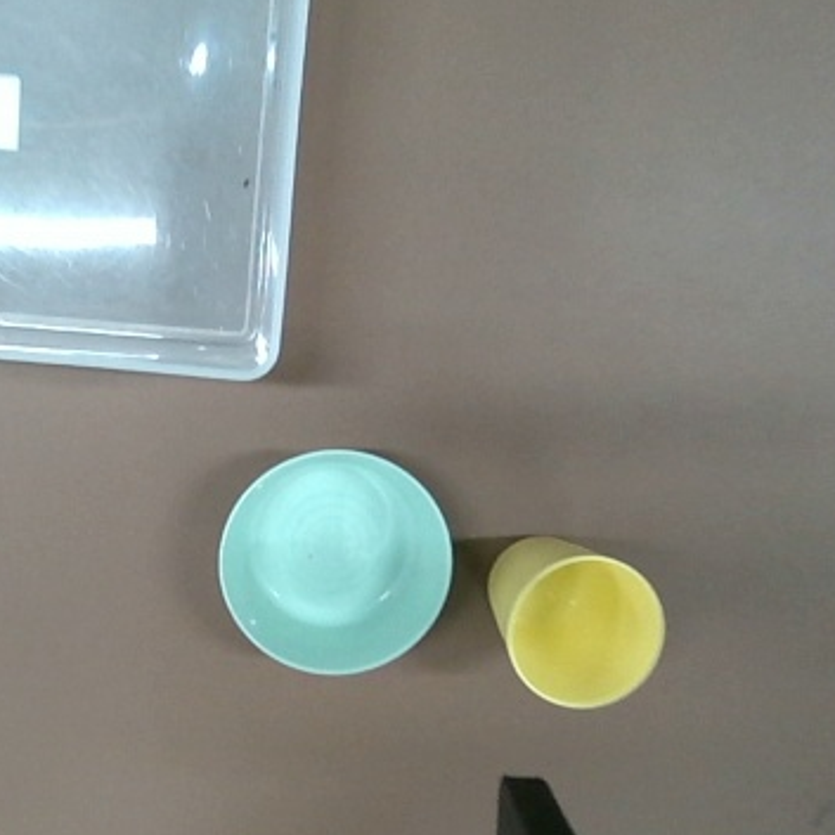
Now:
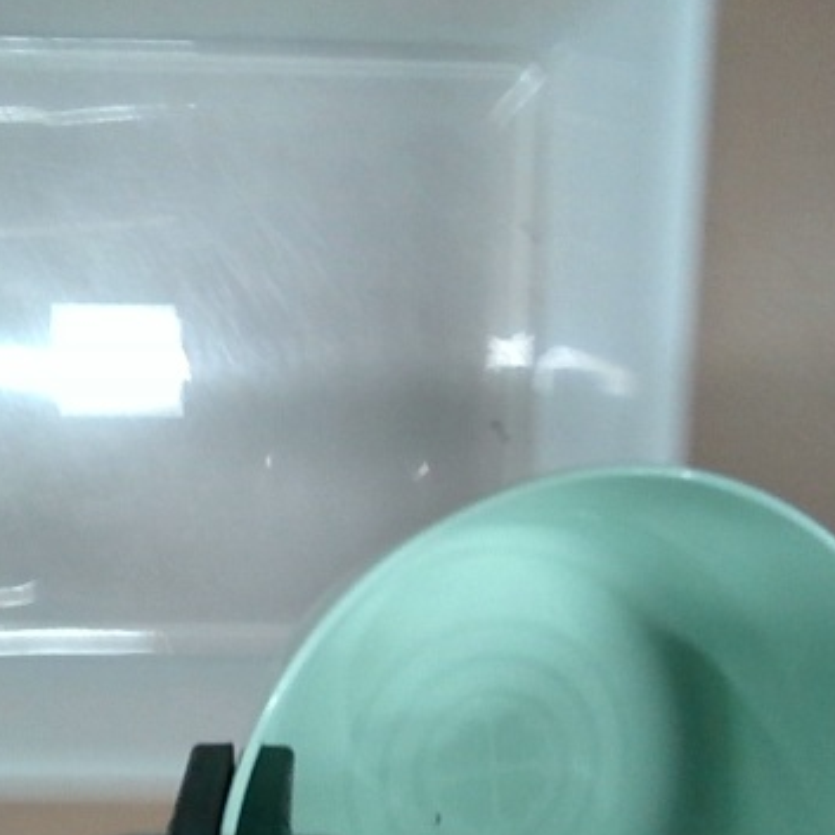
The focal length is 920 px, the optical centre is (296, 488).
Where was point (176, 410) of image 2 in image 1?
[13, 146]
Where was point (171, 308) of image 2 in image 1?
[16, 78]
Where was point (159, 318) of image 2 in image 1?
[7, 84]
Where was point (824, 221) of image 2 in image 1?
[491, 45]
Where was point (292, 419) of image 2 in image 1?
[97, 163]
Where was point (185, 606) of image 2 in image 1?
[17, 295]
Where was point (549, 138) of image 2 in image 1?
out of view
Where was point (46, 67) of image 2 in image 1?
out of view
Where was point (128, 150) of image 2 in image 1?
out of view
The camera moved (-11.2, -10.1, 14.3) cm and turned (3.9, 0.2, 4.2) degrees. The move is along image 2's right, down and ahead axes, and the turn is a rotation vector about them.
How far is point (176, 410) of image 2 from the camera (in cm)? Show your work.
In image 1: (13, 146)
Lens distortion: small
Corrected for the turn = (13, 146) rotated by (-3.9, -0.2, -4.2) degrees = (-6, 236)
Shift in x = -6 - 176 = -182 px
Pixels from centre = -6 - 296 = -302 px
Depth = (focal length * move right - pixels from centre * move ahead) / shift = (920 * (-11.2) - (-302) * 14.3) / (-182) = (-10304 - (-4318.6)) / (-182) = -5985.4 / (-182) = 32.9 cm
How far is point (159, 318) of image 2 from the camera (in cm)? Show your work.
In image 1: (7, 84)
Lens distortion: small
Corrected for the turn = (7, 84) rotated by (-3.9, -0.2, -4.2) degrees = (-15, 178)
Shift in x = -15 - 159 = -174 px
Pixels from centre = -15 - 296 = -311 px
Depth = (focal length * move right - pixels from centre * move ahead) / shift = (920 * (-11.2) - (-311) * 14.3) / (-174) = (-10304 - (-4447.3)) / (-174) = -5856.7 / (-174) = 33.7 cm
